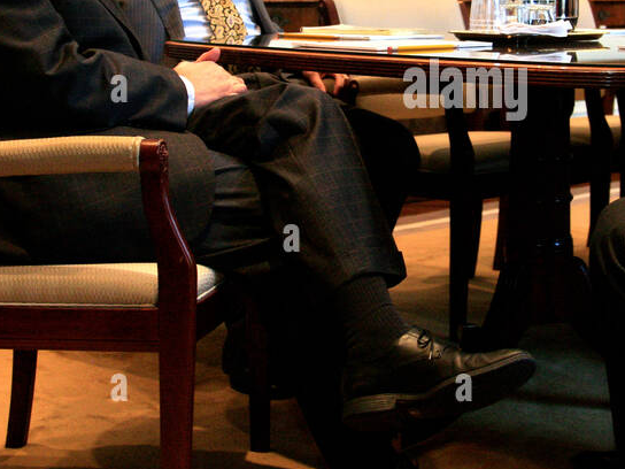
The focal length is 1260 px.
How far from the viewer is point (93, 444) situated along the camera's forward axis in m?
2.91

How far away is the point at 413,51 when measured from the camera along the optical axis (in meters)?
2.53

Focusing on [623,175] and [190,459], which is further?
[623,175]

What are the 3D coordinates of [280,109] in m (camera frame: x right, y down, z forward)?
(-0.06, -0.23, 2.38)

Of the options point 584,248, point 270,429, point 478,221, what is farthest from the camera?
point 584,248

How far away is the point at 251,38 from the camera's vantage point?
3326 mm

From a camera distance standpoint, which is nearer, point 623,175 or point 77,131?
point 77,131

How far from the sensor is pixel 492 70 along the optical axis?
228cm

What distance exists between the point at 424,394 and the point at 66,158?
2.30 feet

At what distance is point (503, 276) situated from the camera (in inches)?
122

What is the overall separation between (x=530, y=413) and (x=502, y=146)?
0.82 metres

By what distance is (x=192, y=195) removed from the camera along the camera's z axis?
2.28 metres

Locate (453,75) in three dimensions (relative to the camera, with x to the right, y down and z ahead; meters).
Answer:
(0.27, -0.30, 2.37)

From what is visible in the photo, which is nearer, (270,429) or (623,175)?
(270,429)

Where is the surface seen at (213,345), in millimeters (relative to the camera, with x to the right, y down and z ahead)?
(-281, 316, 3732)

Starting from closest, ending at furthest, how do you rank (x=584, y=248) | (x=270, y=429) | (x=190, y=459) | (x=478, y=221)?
1. (x=190, y=459)
2. (x=270, y=429)
3. (x=478, y=221)
4. (x=584, y=248)

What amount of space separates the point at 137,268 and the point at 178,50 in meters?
1.11

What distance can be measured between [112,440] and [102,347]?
0.78 metres

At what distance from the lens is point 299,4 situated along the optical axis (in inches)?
223

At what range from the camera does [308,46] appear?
280 cm

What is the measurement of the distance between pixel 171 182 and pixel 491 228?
3168 mm

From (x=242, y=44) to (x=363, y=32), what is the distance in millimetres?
326

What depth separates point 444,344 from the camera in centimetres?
218
